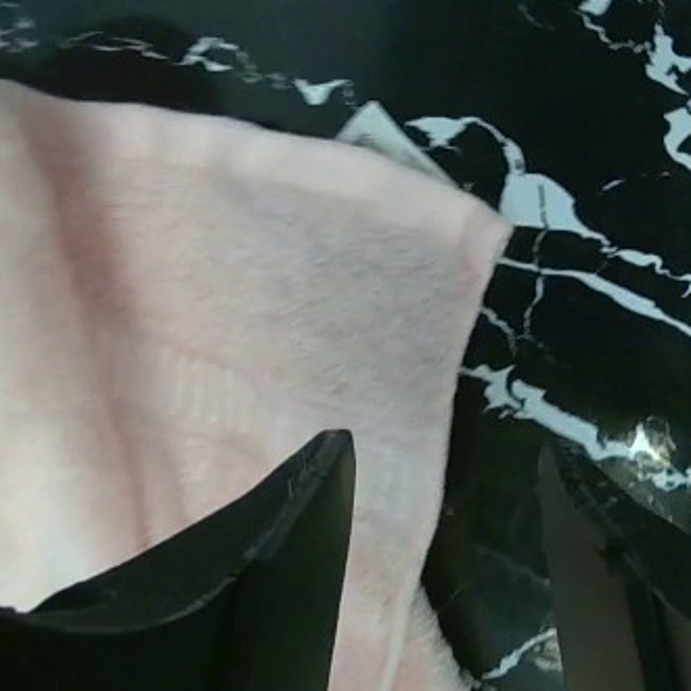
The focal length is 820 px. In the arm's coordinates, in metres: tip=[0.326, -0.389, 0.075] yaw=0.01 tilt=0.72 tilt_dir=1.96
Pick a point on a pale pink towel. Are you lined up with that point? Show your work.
Pale pink towel: pixel (99, 310)
Where the gripper would land if lowered straight down: (523, 387)
Error right in the image ≈ -0.116 m
Error up in the image ≈ 0.014 m
Image right, in the arm's axes = (cos(yaw), sin(yaw)) = (cos(0.01), sin(0.01)) = (1.000, 0.010)
Image up, in the arm's axes = (-sin(yaw), cos(yaw)) = (-0.010, 1.000)
Move = error right × image right + error up × image up = -0.116 × (1.000, 0.010) + 0.014 × (-0.010, 1.000) = (-0.116, 0.013) m
Goal = tip + move = (0.326, -0.389) + (-0.116, 0.013) = (0.210, -0.376) m
Length of the move = √((-0.116)² + 0.013²) = 0.117 m
Lined up (within 0.02 m)? 0.117 ≥ 0.02, so no
